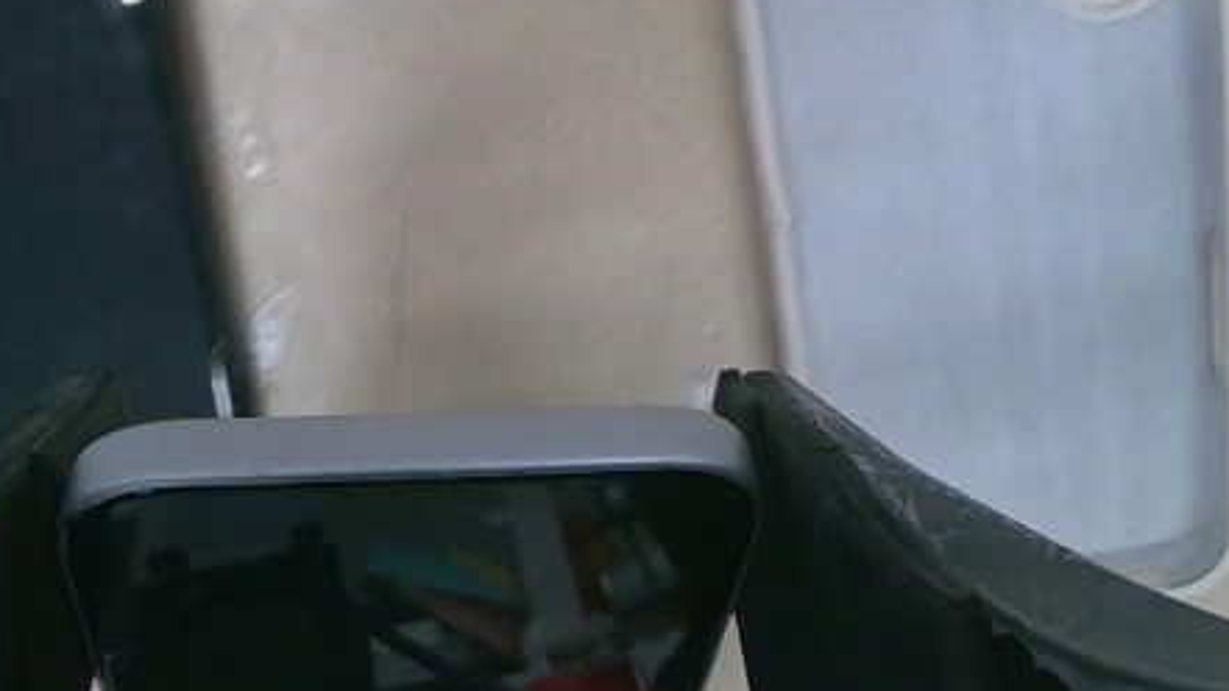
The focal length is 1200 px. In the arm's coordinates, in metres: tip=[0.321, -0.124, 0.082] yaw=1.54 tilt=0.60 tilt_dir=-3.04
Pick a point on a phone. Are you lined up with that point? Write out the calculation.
Phone: at (408, 597)
Where the gripper would land if it went straight down: (434, 400)
Gap right in the picture ≈ 0.002 m
Gap up in the picture ≈ -0.006 m
Picture right, in the arm's axes = (cos(yaw), sin(yaw)) = (cos(1.54), sin(1.54)) = (0.031, 1.000)
Picture up, in the arm's axes = (-sin(yaw), cos(yaw)) = (-1.000, 0.031)
Move = gap right × picture right + gap up × picture up = 0.002 × (0.031, 1.000) + (-0.006) × (-1.000, 0.031) = (0.006, 0.002) m
Goal = tip + move = (0.321, -0.124) + (0.006, 0.002) = (0.327, -0.122) m
Length of the move = √(0.006² + 0.002²) = 0.006 m
Lined up (within 0.02 m)? 0.006 < 0.02, so yes
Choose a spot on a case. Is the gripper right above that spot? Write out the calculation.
Case: at (993, 90)
Where the gripper would land if it went straight down: (434, 400)
Gap right in the picture ≈ 0.085 m
Gap up in the picture ≈ 0.031 m
Picture right, in the arm's axes = (cos(yaw), sin(yaw)) = (cos(1.54), sin(1.54)) = (0.031, 1.000)
Picture up, in the arm's axes = (-sin(yaw), cos(yaw)) = (-1.000, 0.031)
Move = gap right × picture right + gap up × picture up = 0.085 × (0.031, 1.000) + 0.031 × (-1.000, 0.031) = (-0.028, 0.086) m
Goal = tip + move = (0.321, -0.124) + (-0.028, 0.086) = (0.293, -0.038) m
Length of the move = √((-0.028)² + 0.086²) = 0.090 m
Lined up (within 0.02 m)? 0.090 ≥ 0.02, so no
